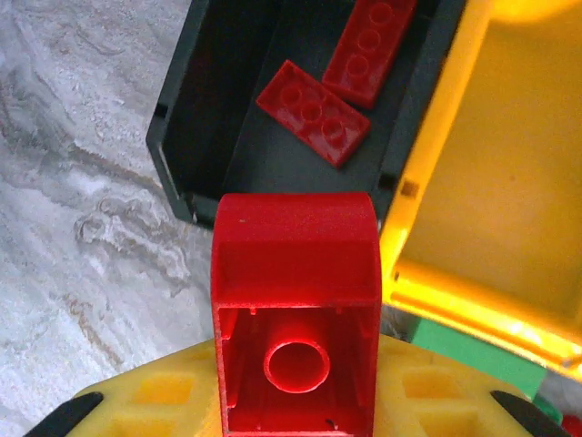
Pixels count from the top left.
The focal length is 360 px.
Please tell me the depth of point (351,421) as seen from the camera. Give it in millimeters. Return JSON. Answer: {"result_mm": 73}
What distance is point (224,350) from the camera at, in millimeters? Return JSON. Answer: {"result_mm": 68}
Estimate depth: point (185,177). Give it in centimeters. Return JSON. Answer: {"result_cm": 20.2}
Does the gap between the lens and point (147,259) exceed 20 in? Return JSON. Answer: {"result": false}
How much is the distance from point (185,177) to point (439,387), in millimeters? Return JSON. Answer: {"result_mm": 169}
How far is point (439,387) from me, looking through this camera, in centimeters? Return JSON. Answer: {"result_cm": 7.1}
